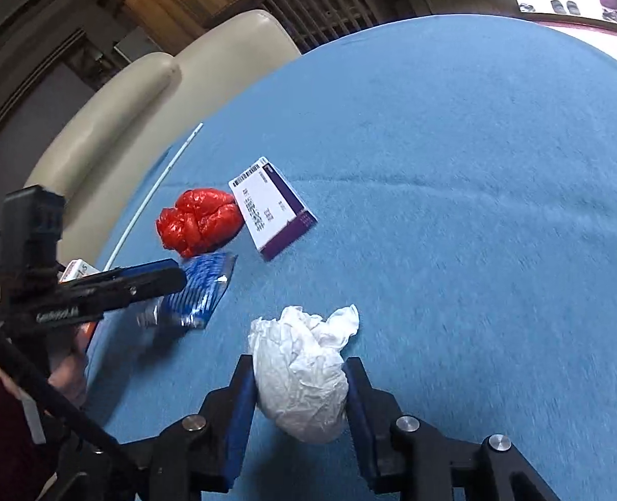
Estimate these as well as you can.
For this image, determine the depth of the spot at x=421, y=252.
About 0.165 meters.

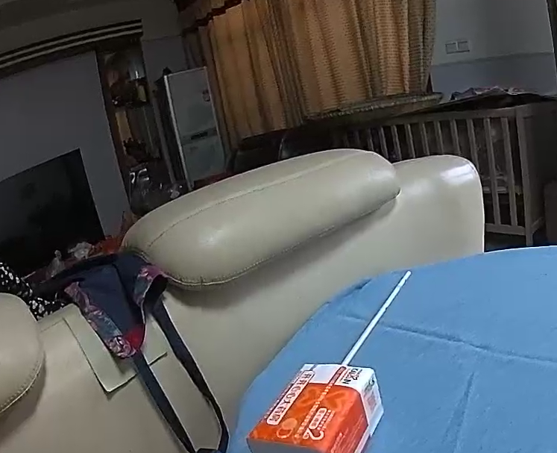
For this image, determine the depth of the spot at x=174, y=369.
About 0.586 meters.

